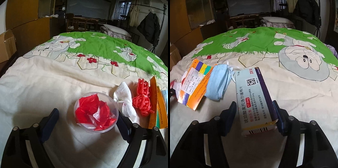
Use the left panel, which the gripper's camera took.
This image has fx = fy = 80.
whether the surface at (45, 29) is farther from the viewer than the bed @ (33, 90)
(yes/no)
yes
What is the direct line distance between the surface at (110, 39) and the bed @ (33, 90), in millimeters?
504 mm
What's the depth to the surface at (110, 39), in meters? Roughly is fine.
0.44 m
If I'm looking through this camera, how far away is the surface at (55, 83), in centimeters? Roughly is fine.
15 cm
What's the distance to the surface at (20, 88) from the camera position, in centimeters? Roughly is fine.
13 cm
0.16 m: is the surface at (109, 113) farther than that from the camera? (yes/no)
no
